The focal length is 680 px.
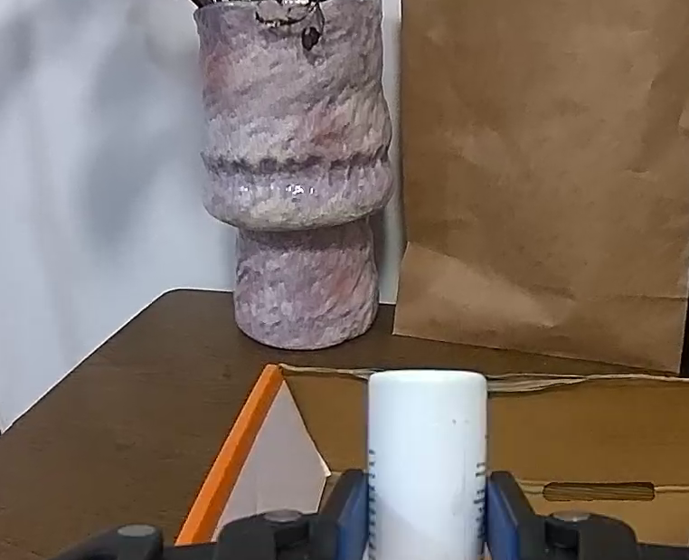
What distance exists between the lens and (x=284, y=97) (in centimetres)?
40.3

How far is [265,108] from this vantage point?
40.7 centimetres

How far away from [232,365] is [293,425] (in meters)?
0.164

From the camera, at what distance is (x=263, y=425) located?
0.286m

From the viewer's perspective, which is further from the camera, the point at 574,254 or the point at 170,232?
the point at 170,232

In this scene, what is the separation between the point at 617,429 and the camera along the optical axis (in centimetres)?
30.5

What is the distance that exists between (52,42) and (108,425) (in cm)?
39.1

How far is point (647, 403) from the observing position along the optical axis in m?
0.297

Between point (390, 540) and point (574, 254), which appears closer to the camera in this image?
point (390, 540)

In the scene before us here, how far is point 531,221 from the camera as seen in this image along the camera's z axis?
44.0cm

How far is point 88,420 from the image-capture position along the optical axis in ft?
1.350

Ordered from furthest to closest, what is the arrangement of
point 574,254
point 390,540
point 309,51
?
point 574,254
point 309,51
point 390,540

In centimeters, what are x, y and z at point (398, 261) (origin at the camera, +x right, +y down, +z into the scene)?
(4.2, -1.4, 53.2)

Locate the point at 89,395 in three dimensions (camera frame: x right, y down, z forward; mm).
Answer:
(-177, 77, 437)

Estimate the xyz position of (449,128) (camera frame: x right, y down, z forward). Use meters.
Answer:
(0.071, -0.105, 0.455)

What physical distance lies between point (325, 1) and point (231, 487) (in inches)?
11.24

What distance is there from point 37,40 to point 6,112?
0.290ft

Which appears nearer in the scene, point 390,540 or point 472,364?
point 390,540

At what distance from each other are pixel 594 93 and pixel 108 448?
1.230ft

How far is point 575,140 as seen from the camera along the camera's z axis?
16.30 inches

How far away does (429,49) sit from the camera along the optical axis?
0.449 m

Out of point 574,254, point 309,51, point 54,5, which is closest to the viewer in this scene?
point 309,51

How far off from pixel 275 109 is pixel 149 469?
0.226 metres
